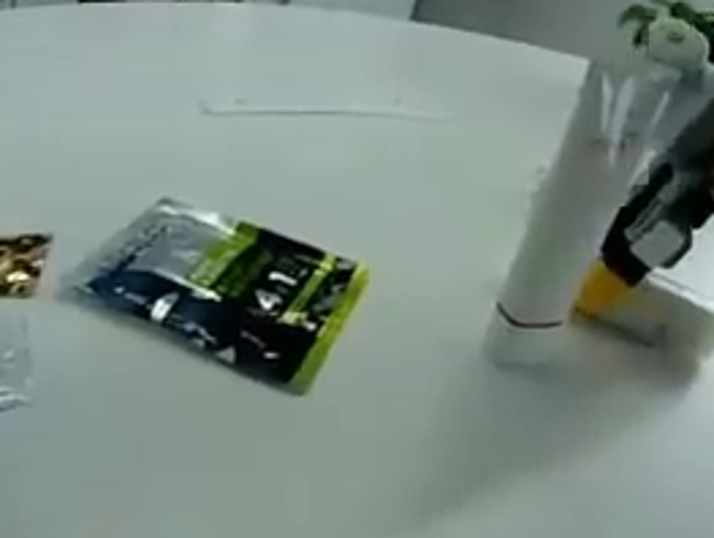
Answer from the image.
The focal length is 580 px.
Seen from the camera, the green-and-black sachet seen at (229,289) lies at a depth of 33.0 cm.
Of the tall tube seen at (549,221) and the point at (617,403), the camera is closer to the tall tube seen at (549,221).
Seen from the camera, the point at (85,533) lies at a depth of 19.5 cm.
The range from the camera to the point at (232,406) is 26.6 cm.
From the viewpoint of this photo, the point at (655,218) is 31.6 cm away.
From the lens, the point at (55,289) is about 30.6 cm away.
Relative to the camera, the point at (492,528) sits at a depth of 23.3 cm.
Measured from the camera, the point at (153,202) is 39.7 cm away.
